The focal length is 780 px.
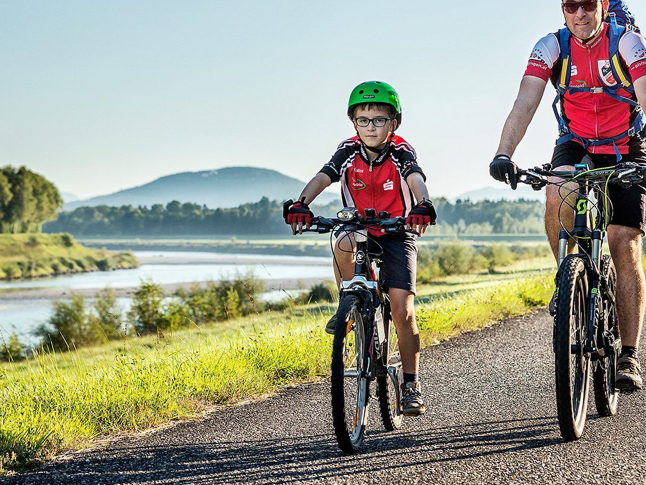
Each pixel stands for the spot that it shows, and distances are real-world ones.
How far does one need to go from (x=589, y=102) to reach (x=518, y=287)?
802cm

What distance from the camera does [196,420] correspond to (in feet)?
16.2

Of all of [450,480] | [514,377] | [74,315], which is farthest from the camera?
[74,315]

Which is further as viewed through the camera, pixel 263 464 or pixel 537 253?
pixel 537 253

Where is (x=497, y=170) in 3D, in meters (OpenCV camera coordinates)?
(0.96, -0.40, 4.23)

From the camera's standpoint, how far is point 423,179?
4.55 metres

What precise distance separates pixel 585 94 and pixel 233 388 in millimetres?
3134

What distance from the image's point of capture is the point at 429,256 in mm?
51436

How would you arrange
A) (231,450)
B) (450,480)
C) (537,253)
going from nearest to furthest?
1. (450,480)
2. (231,450)
3. (537,253)

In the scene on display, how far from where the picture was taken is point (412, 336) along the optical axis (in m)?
4.67

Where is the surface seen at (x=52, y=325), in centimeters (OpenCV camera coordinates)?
(-1111, 340, 3282)

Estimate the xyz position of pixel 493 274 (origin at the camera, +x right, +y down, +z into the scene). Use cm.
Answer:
(952, 177, 4307)

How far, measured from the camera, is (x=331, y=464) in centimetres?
378

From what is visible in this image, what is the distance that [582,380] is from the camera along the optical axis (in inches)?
163

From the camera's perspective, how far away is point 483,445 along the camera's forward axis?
4.02 meters

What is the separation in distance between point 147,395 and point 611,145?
3300 mm

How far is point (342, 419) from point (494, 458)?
76 centimetres

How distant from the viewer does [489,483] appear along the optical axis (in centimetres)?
336

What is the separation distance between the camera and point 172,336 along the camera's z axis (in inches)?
394

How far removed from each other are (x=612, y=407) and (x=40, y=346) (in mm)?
25947

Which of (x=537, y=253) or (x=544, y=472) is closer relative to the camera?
(x=544, y=472)

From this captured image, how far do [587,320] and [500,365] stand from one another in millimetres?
2531
